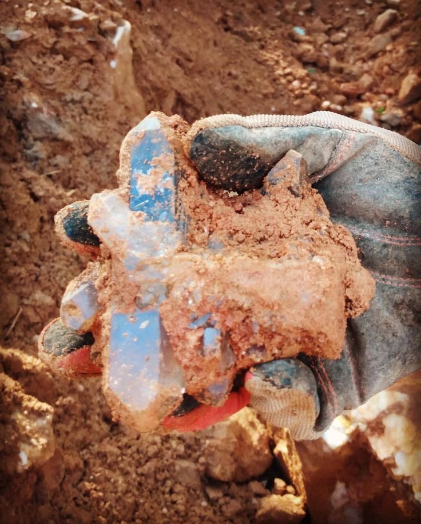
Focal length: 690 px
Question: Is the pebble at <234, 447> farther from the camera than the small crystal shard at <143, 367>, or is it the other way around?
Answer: The pebble is the more distant one.

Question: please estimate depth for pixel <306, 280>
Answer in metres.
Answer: 0.245 metres.

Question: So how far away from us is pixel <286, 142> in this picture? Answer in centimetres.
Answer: Somewhere near 26.9 centimetres.

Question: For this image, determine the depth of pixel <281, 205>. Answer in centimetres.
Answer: 26.5 centimetres from the camera.

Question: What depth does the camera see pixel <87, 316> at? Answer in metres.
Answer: Depth: 0.258 metres.

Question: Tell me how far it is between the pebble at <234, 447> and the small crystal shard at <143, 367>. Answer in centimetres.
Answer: Somewhere around 17.3 centimetres.

